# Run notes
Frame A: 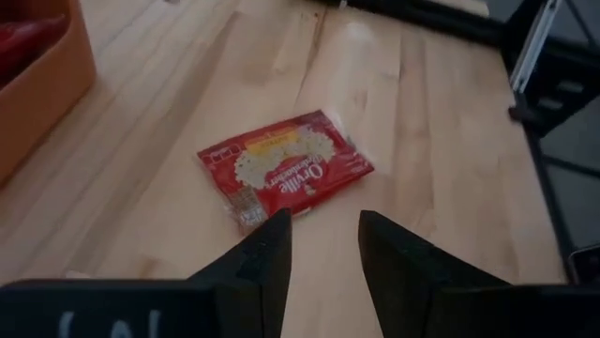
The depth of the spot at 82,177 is twenty-nine centimetres.
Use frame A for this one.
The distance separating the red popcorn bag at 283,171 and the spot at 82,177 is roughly nineteen centimetres.
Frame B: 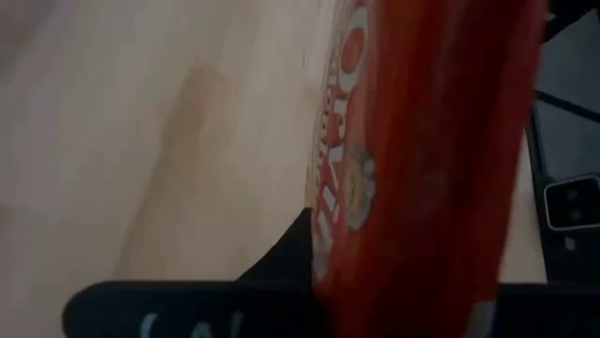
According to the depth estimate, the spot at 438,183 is five centimetres from the camera.
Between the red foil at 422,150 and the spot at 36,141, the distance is twenty-four centimetres.
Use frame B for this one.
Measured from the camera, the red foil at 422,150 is five centimetres away.
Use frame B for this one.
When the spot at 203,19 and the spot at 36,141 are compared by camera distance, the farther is the spot at 203,19.
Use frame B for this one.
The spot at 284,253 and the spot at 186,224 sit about fifteen centimetres from each other.
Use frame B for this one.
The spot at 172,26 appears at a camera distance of twenty-five centimetres.
